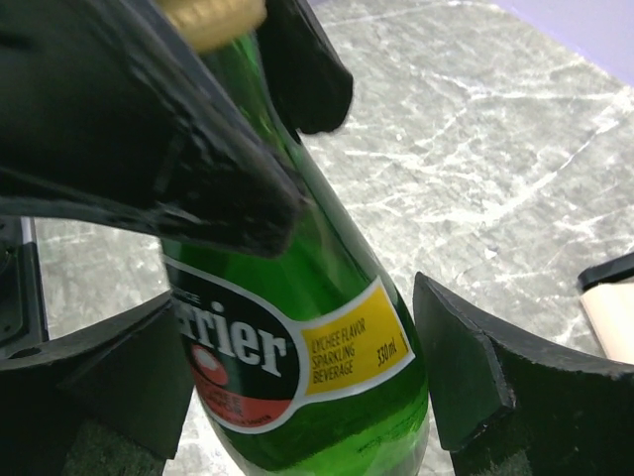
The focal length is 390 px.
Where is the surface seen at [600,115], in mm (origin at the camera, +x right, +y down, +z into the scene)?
(319, -139, 444)

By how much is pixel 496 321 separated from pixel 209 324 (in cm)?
6.9

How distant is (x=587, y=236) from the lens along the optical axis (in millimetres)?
369

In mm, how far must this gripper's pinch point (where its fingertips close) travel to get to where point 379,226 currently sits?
262

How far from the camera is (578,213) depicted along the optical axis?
15.06 inches

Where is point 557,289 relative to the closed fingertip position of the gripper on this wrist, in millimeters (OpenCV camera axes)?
(214, 29, 197)

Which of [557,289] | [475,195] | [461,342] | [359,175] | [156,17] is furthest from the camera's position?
[359,175]

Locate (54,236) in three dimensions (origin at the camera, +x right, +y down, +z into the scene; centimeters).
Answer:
(-31.3, 0.1, 44.8)

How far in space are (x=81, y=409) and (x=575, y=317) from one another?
369 millimetres

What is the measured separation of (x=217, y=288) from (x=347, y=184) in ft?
1.210

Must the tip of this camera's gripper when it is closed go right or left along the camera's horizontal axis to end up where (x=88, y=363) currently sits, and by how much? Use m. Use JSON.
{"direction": "left", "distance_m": 0.039}

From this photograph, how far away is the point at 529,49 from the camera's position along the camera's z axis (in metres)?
0.519

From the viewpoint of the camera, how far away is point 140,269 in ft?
1.346

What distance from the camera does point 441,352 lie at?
111 millimetres

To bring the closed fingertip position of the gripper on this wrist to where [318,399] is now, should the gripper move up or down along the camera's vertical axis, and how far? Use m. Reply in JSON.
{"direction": "down", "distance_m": 0.018}

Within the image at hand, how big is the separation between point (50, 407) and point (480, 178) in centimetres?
42.5

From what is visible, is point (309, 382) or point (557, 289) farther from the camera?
point (557, 289)

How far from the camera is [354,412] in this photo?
0.091 meters

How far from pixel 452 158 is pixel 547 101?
148 millimetres

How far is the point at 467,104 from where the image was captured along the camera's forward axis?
47.9cm

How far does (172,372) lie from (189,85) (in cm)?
9.0

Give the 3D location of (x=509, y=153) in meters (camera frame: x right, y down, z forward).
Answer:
(0.206, -0.092, 0.431)

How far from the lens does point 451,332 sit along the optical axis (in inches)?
4.00

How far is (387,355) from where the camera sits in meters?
0.094

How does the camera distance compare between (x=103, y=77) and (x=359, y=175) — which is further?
(x=359, y=175)

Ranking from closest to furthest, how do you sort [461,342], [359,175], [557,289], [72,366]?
[72,366] → [461,342] → [557,289] → [359,175]

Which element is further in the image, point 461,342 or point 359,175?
point 359,175
